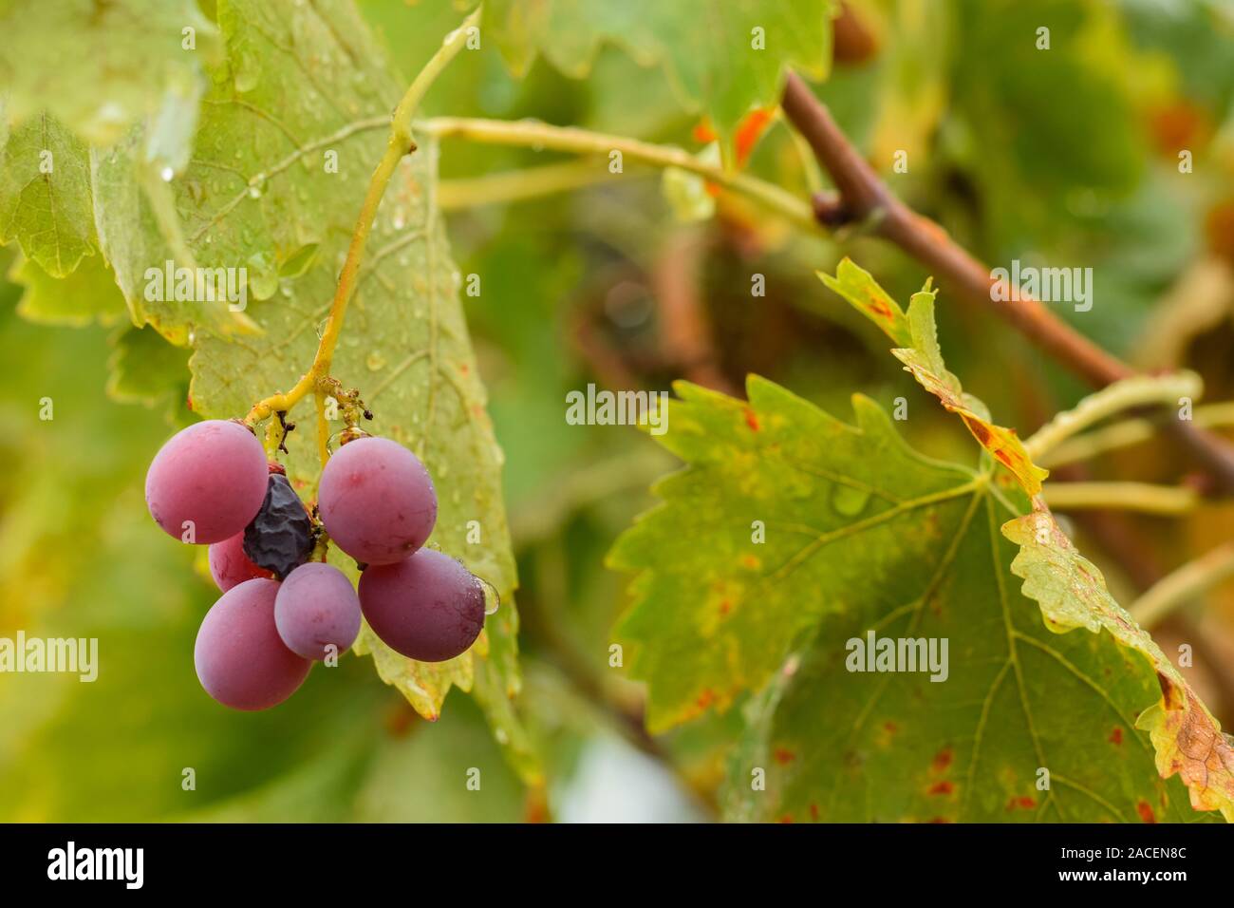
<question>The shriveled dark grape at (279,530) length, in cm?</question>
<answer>1.4 centimetres</answer>
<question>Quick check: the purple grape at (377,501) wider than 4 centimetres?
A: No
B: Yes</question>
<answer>A</answer>
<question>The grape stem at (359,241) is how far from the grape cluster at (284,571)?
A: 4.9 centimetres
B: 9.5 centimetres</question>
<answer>A</answer>
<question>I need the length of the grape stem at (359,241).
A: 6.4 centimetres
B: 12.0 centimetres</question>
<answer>A</answer>
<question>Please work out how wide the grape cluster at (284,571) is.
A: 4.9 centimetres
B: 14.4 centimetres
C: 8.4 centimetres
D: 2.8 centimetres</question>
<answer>A</answer>
